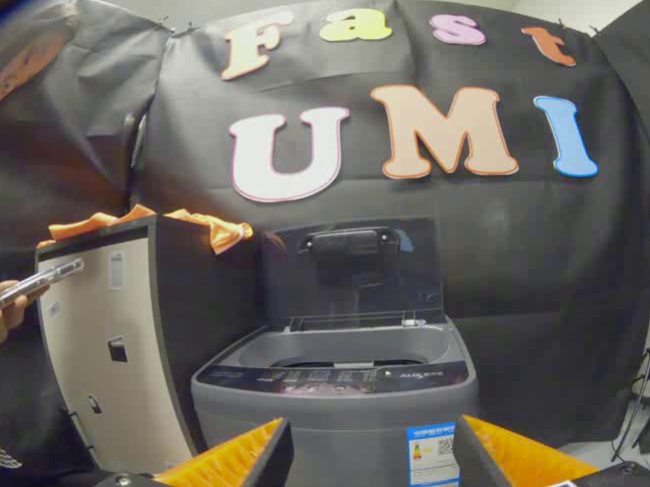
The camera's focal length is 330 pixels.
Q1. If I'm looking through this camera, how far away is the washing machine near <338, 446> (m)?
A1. roughly 0.295 meters

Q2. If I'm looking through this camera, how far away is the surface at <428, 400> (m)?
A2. roughly 0.290 meters

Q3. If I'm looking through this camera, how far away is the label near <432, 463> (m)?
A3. roughly 0.275 meters

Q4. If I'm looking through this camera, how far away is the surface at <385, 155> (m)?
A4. roughly 0.816 meters

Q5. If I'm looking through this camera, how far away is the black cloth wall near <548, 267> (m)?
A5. roughly 0.716 meters

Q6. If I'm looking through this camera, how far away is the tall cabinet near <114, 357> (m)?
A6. roughly 0.456 meters

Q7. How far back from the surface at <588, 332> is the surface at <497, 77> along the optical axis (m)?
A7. roughly 0.108 meters

